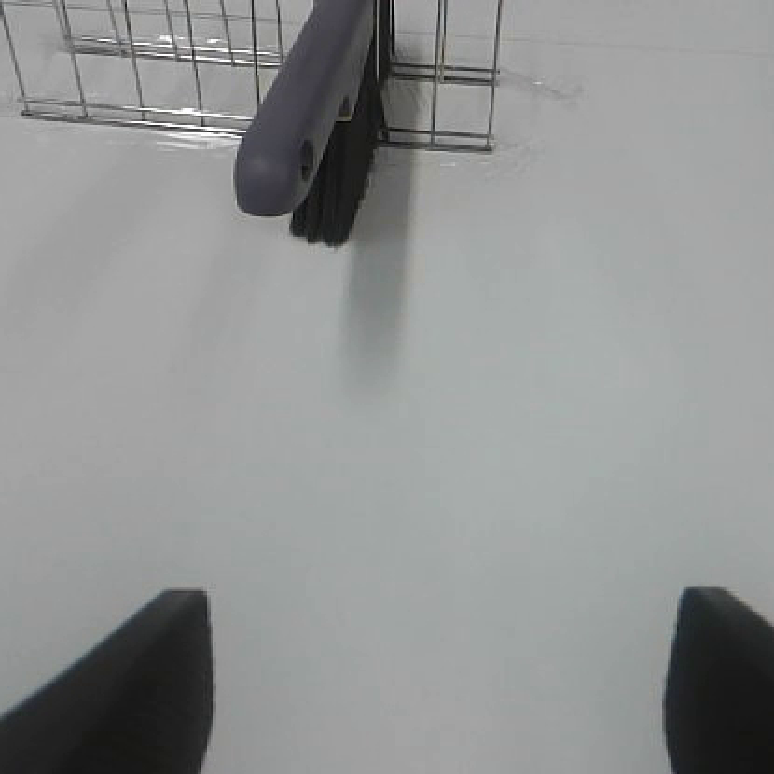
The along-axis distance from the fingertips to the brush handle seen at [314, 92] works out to 321 mm.
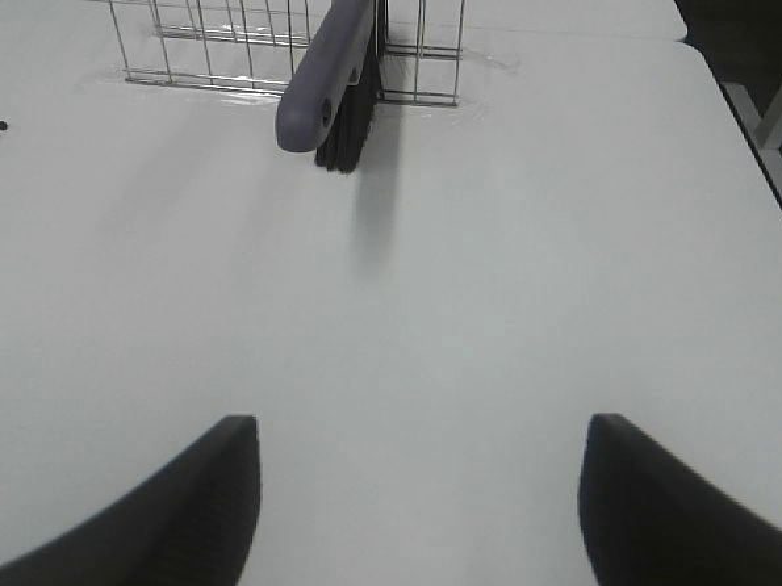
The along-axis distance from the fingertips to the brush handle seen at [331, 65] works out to 314 mm.
